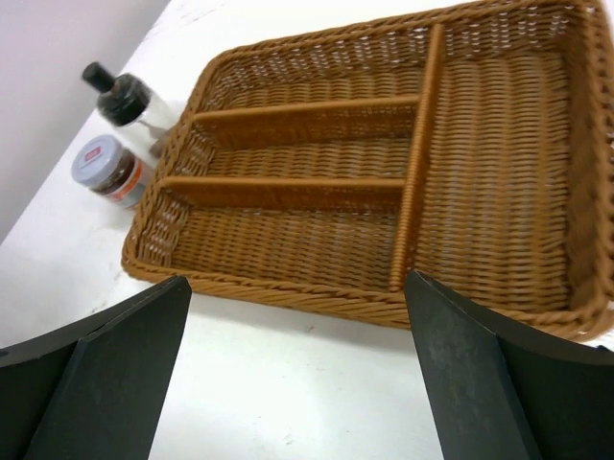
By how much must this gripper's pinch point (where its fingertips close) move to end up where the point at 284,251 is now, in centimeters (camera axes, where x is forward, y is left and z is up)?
(21.1, 1.8, 0.2)

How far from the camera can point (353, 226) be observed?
1.121 ft

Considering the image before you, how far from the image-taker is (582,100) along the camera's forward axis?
27.5cm

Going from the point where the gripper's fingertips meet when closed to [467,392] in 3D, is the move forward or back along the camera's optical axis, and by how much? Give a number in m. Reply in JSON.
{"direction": "back", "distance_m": 0.058}

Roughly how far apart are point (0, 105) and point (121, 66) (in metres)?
0.221

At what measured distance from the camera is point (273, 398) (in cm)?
30.8

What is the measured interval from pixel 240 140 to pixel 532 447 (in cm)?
41.0

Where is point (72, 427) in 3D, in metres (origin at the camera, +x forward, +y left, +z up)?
(0.077, 0.049, -0.040)

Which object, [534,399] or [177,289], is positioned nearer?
[534,399]

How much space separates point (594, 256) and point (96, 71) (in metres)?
0.463

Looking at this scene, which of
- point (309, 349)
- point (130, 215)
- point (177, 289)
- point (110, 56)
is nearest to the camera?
point (177, 289)

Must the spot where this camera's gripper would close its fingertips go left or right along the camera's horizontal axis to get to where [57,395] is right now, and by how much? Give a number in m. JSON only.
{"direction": "left", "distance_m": 0.044}

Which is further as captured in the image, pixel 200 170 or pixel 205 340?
pixel 200 170

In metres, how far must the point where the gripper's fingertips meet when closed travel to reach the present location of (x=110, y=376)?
0.074

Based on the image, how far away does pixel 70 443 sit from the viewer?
0.251 ft

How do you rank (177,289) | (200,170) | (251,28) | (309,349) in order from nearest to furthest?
(177,289) → (309,349) → (200,170) → (251,28)

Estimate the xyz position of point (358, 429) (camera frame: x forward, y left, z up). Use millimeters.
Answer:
(274, -36, -144)

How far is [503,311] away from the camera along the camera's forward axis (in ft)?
0.730

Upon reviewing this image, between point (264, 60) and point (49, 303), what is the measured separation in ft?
1.315

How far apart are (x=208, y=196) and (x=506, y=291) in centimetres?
28.6

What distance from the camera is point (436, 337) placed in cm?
11.2

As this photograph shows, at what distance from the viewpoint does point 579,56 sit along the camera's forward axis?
28.9 cm

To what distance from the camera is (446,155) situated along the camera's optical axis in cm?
33.6

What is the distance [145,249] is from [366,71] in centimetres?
30.3

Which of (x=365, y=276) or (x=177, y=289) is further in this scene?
(x=365, y=276)

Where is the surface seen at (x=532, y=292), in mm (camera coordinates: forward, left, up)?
(262, -157, -42)

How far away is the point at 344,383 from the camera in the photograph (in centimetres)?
29.2
